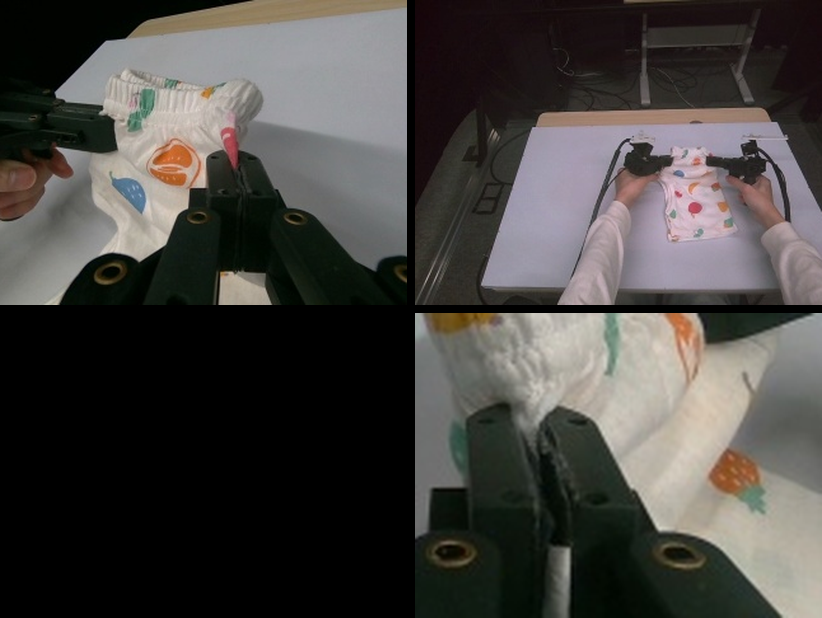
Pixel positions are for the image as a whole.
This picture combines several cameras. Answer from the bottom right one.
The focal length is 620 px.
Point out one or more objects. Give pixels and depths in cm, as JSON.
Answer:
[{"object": "cloth", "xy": [552, 319], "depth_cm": 11.6}]

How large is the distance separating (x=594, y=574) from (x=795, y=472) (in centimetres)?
19.2

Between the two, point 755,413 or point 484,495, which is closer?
point 484,495

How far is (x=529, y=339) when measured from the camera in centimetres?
10.9

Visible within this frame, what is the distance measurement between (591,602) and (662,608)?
18 mm

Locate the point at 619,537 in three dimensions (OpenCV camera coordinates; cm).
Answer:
(0.0, 0.9, 8.2)

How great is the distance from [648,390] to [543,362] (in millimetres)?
43

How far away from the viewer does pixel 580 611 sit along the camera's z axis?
8.3 centimetres

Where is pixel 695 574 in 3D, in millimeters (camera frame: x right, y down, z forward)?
(8, 12, 73)

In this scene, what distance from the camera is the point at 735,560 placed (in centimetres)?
21.2

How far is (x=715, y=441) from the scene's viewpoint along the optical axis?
0.575 ft

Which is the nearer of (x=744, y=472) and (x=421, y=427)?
(x=421, y=427)

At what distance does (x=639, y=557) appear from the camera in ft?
0.24

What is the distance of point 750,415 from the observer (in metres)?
0.27

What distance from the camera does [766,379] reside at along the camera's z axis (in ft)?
0.98

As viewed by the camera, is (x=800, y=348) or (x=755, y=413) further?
(x=800, y=348)

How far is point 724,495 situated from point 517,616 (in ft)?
0.51

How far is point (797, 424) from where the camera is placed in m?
0.28
